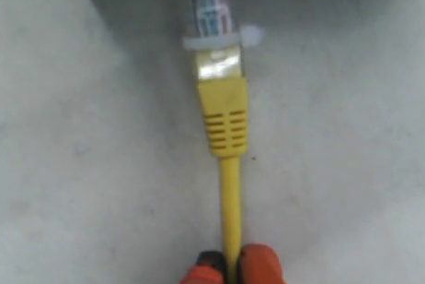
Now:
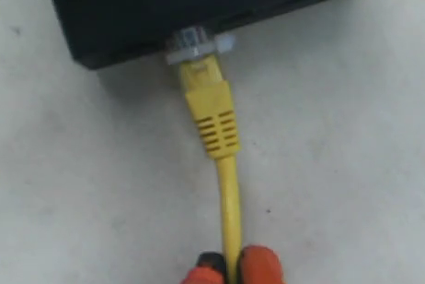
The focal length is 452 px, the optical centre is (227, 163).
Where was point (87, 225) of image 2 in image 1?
[31, 142]
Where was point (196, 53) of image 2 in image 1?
moved
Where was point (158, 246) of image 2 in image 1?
[113, 176]
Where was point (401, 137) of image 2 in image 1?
[401, 87]
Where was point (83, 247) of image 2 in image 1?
[24, 167]
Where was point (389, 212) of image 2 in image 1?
[375, 169]
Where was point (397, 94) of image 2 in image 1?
[405, 36]
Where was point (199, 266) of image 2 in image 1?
on the gripper
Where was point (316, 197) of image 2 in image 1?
[299, 143]
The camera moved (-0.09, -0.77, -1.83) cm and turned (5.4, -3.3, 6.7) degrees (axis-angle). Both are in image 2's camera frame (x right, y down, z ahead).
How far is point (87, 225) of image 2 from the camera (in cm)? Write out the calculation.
Match in image 1: (31, 142)
Lens distortion: small
With the camera's turn undone = (31, 142) rotated by (-5.4, 3.3, -6.7) degrees = (62, 206)
Disparity in x = 62 - 87 = -25 px
Pixels from centre = 62 - 227 = -165 px
Depth = (focal length * move right - pixels from centre * move ahead) / disparity = (452 * (-0.09) - (-165) * (-1.83)) / (-25) = (-40.68 - 301.95) / (-25) = -342.63 / (-25) = 13.7 cm
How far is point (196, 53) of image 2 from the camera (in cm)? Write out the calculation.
Match in image 1: it moved, so can't triangulate
Depth by eye: about 10.1 cm
